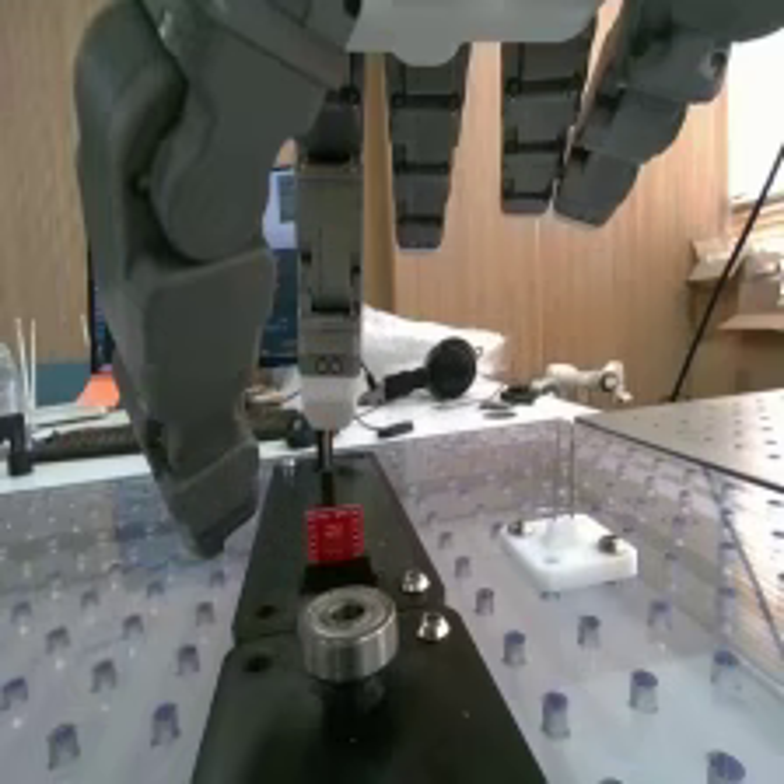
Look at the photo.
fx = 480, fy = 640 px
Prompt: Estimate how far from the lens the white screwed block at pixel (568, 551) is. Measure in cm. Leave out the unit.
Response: 17.7

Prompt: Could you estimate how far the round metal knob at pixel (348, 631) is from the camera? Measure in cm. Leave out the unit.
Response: 10.9

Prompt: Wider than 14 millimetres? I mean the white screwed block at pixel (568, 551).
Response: yes

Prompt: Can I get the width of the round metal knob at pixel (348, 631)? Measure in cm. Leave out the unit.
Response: 2.3

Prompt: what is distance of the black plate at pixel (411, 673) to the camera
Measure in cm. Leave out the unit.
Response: 12.1

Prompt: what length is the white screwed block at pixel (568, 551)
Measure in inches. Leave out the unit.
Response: 1.7

